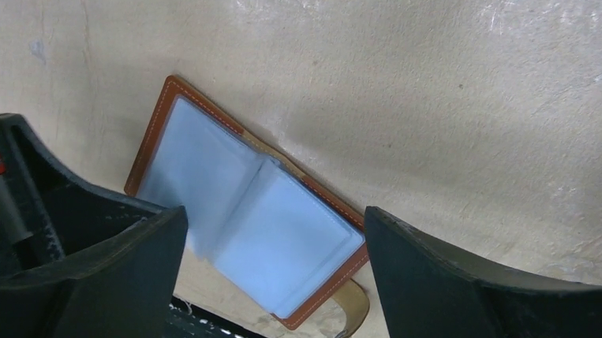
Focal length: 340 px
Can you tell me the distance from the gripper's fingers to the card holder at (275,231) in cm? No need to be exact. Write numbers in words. six centimetres
